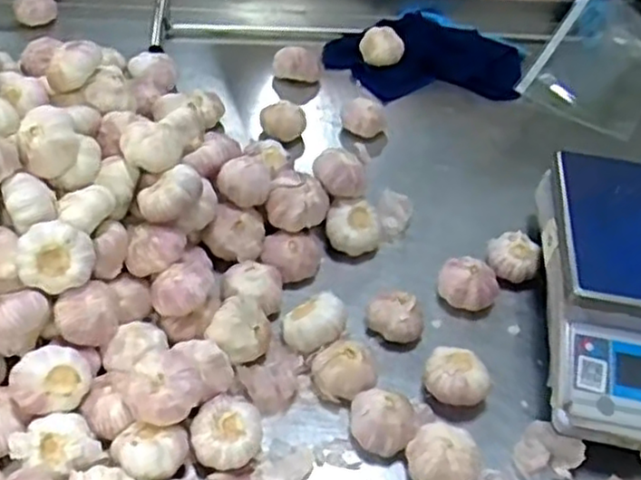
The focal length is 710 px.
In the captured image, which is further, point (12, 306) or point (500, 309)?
point (500, 309)

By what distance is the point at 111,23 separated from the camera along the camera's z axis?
1.02m

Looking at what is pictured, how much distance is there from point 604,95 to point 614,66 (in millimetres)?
111

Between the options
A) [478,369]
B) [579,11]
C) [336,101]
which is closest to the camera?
[478,369]

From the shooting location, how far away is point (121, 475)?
53.3 cm

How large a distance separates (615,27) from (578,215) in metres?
0.63

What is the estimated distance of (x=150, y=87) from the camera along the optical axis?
2.767 feet

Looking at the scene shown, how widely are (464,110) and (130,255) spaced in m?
0.55

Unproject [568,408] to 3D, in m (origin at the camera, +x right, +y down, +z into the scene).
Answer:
(0.210, 0.143, 0.597)

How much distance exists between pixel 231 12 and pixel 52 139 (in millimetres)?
623

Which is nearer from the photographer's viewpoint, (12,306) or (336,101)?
(12,306)

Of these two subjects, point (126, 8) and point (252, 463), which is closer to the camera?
point (252, 463)

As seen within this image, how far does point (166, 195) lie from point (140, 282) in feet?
0.31

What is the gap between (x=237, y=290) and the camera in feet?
2.22

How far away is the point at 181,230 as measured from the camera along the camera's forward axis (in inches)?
27.09

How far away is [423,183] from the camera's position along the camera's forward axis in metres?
0.86

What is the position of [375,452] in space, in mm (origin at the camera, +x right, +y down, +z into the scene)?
(47, 179, 595)

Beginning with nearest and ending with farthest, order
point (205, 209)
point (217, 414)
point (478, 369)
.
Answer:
1. point (217, 414)
2. point (478, 369)
3. point (205, 209)

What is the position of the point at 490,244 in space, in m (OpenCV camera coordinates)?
(0.191, 0.005, 0.797)

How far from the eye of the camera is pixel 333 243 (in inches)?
30.08

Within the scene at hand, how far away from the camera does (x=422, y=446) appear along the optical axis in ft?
1.90

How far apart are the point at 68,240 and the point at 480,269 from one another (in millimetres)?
402

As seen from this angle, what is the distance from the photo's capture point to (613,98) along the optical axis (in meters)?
1.07
